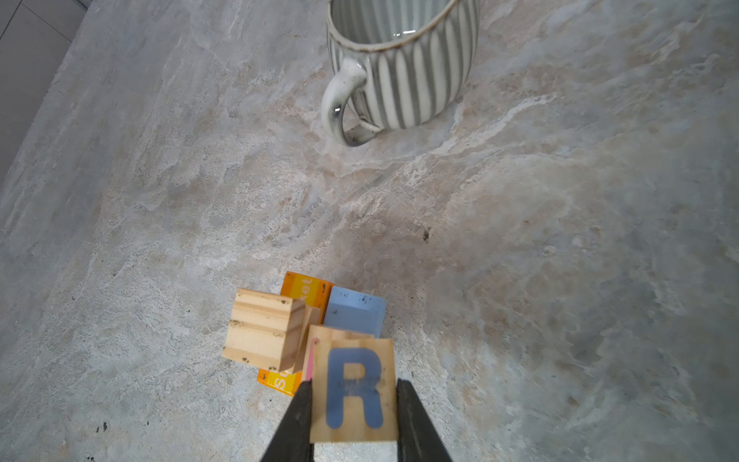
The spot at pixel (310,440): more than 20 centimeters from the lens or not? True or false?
False.
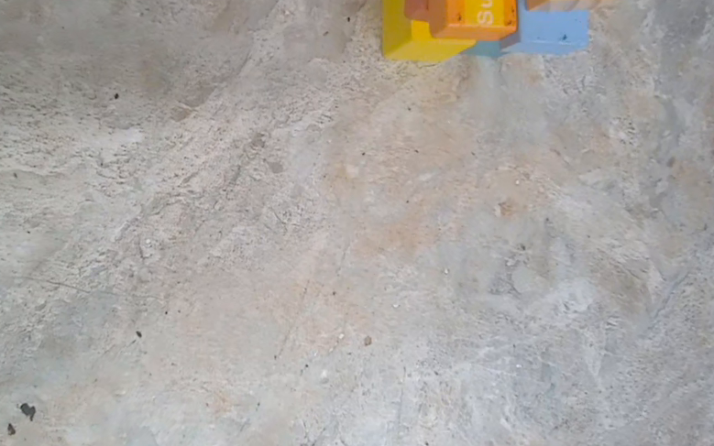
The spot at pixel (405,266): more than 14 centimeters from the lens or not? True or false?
True.
